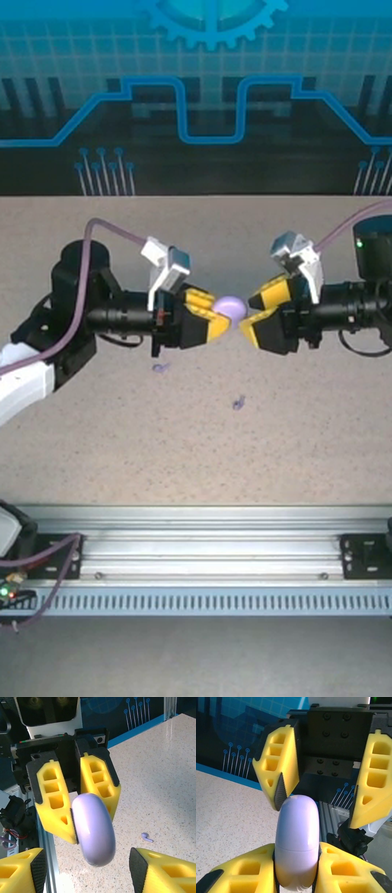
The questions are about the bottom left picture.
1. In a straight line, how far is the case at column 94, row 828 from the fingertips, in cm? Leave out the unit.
1.7
